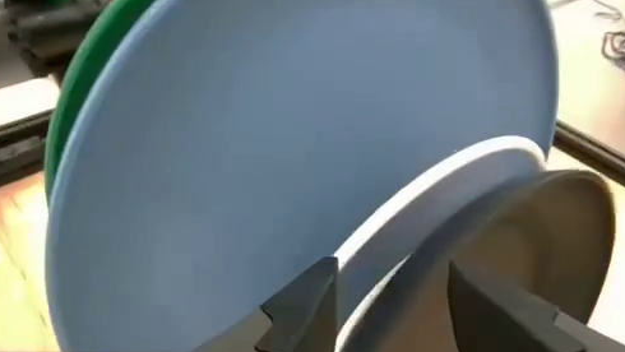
Prompt: Is the light-blue plate @ (291, 134) leftward or rightward of the gripper?
Response: Left, judging by the image.

